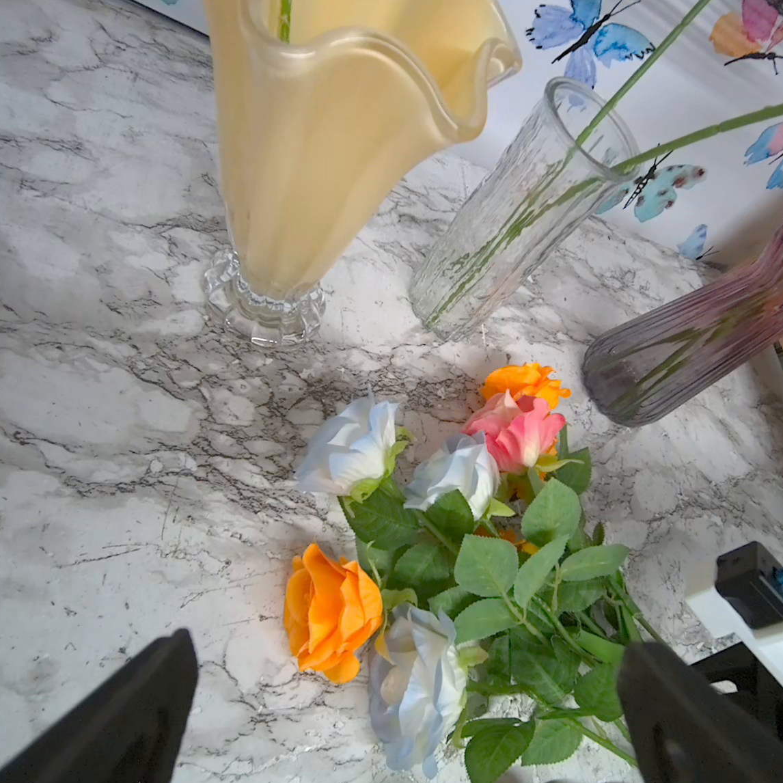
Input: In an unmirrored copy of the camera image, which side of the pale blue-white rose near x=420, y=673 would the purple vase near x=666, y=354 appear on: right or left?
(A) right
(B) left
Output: A
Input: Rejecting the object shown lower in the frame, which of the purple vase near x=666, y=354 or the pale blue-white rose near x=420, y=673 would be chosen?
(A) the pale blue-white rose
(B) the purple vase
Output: B
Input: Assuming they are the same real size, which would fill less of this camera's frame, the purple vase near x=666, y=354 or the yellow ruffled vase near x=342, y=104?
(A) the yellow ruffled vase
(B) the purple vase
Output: B
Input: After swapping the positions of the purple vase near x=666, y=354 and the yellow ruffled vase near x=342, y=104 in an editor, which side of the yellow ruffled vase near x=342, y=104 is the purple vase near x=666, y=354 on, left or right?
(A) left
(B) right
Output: A
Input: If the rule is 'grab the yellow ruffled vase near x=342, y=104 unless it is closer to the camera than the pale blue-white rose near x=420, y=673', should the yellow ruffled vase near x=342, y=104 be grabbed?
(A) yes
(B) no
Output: B
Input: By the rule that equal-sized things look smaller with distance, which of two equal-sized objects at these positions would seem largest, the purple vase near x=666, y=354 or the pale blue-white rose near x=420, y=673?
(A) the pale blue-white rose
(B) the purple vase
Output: A
